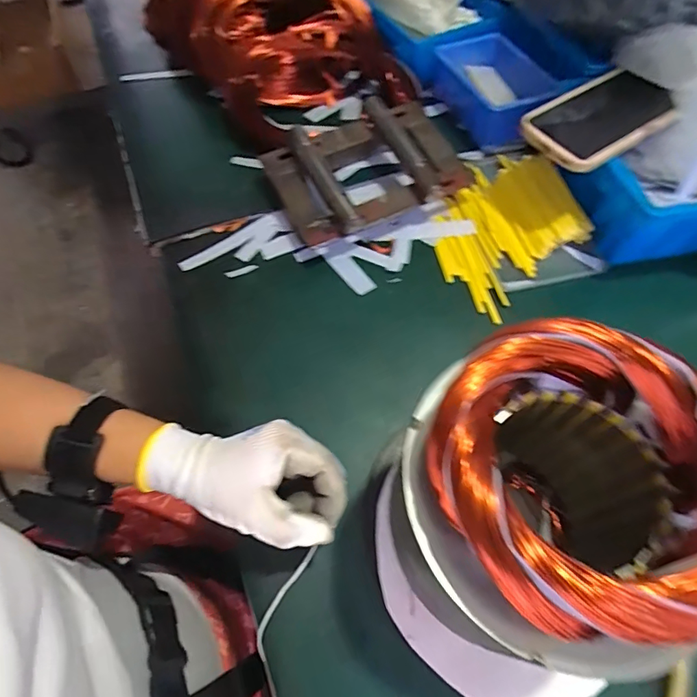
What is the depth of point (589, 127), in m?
0.434
